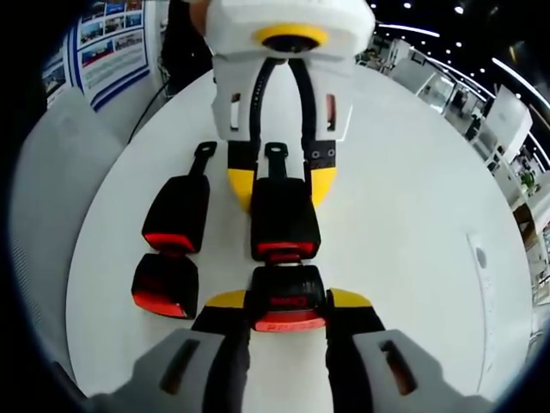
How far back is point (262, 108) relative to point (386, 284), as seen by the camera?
about 6.4 inches
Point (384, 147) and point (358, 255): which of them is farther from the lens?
point (384, 147)
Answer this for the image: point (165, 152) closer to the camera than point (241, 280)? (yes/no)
no
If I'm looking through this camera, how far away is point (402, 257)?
about 6.0 inches
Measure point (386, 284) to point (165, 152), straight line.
about 12.5 inches
